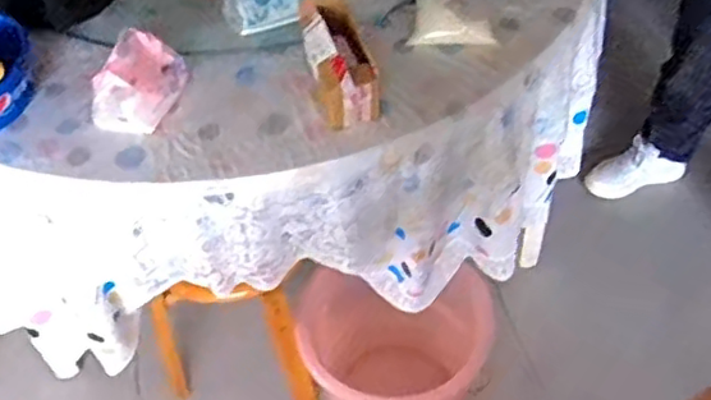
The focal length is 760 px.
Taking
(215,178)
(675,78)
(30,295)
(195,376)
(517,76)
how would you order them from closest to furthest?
(215,178) < (517,76) < (30,295) < (195,376) < (675,78)

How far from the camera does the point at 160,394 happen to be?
1.534 meters

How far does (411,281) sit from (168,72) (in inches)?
20.50

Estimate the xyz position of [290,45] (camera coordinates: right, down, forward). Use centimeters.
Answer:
(-8.9, -21.4, 104.0)

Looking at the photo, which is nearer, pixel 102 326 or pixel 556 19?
pixel 556 19

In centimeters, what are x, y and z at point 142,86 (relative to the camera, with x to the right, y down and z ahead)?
(-26.8, -14.4, 94.9)

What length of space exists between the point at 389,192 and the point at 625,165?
98.5 centimetres

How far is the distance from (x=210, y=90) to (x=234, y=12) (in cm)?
11.6

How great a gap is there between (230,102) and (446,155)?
0.294 metres

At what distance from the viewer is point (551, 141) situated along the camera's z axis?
1199mm

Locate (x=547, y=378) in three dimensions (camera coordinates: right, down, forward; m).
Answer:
(0.313, 0.290, 1.242)

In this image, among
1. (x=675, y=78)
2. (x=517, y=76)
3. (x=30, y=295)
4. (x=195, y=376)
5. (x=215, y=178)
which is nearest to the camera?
(x=215, y=178)

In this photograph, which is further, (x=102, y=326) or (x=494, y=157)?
(x=102, y=326)

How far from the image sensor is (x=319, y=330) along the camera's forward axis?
4.839 ft

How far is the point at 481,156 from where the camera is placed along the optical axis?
103.0cm

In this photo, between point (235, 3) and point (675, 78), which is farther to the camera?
point (675, 78)

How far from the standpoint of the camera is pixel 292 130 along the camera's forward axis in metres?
0.968

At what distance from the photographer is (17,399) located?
1475mm

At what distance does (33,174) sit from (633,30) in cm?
127.4

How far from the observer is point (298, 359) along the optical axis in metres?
1.251

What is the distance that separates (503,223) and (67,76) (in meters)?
0.682

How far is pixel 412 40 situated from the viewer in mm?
1052

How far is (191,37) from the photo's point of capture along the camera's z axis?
1.098 m
